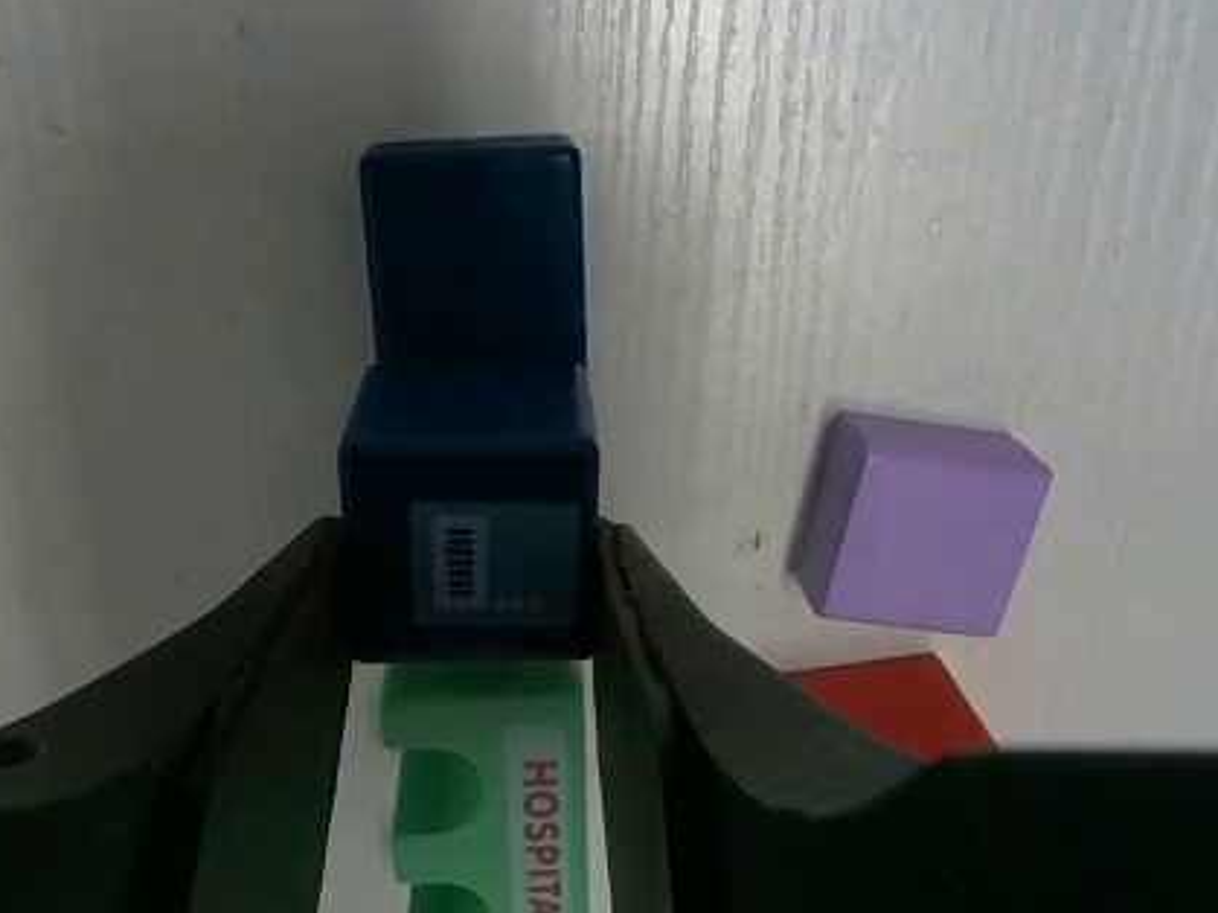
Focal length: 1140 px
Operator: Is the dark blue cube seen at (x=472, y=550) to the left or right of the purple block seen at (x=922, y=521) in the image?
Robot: Left.
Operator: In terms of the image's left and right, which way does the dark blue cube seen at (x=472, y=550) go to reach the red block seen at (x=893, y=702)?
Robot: Right.
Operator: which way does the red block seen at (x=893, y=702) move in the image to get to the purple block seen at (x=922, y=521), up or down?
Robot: Up.
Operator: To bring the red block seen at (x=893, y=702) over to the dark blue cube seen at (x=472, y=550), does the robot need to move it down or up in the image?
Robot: Up.
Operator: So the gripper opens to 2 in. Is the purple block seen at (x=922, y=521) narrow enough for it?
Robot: Yes.
